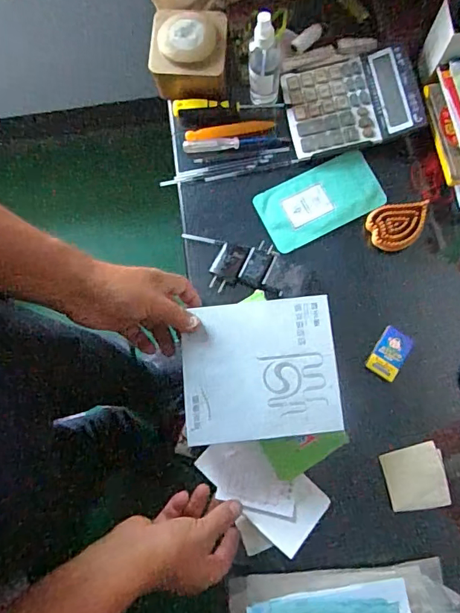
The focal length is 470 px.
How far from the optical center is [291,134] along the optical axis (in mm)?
630

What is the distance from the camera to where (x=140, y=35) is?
1.080m

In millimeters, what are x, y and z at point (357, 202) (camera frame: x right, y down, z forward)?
(170, -140, 610)

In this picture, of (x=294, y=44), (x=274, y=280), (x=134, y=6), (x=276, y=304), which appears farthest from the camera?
(x=134, y=6)

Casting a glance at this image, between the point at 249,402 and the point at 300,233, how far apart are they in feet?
0.784

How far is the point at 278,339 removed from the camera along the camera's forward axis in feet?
1.685

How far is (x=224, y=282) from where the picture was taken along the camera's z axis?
59.9cm

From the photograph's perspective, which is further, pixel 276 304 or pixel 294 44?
pixel 294 44

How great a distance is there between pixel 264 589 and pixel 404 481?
0.652 ft

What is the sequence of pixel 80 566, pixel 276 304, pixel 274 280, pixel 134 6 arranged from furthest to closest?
pixel 134 6
pixel 274 280
pixel 276 304
pixel 80 566

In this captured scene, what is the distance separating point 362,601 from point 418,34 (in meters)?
0.692

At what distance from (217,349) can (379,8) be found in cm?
52.3

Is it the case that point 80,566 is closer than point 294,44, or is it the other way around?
point 80,566

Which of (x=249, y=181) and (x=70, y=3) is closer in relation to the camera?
(x=249, y=181)

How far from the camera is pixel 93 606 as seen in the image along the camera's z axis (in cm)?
40.6

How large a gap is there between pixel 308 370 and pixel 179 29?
1.504 feet

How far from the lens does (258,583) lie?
1.797 ft

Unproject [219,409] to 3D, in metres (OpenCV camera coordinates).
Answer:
(-0.010, 0.108, 0.506)

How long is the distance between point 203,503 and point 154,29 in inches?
23.47

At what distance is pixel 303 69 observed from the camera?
0.638m

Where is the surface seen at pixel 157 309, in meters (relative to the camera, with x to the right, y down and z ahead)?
(-0.075, 0.003, 0.498)

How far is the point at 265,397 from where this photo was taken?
1.657ft

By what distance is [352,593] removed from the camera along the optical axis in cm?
49.6
